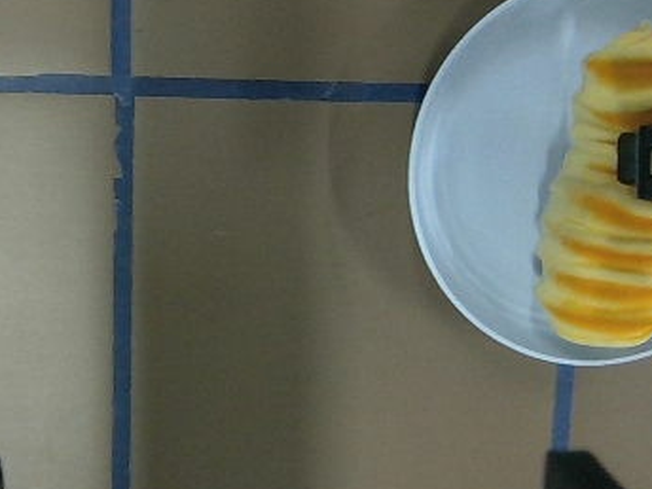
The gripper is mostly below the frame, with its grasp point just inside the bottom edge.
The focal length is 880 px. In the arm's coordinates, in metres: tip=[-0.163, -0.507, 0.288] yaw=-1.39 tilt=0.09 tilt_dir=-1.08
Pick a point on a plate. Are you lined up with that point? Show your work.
Plate: at (491, 129)
Where the gripper would land: (183, 221)
Error right in the image ≈ 0.159 m
Error up in the image ≈ 0.043 m
Image right, in the arm's axes = (cos(yaw), sin(yaw)) = (cos(-1.39), sin(-1.39)) = (0.180, -0.984)
Image up, in the arm's axes = (-sin(yaw), cos(yaw)) = (0.984, 0.180)
Move = error right × image right + error up × image up = 0.159 × (0.180, -0.984) + 0.043 × (0.984, 0.180) = (0.071, -0.149) m
Goal = tip + move = (-0.163, -0.507) + (0.071, -0.149) = (-0.092, -0.656) m
Length of the move = √(0.071² + (-0.149)²) = 0.165 m
Lined up (within 0.02 m)? 0.165 ≥ 0.02, so no
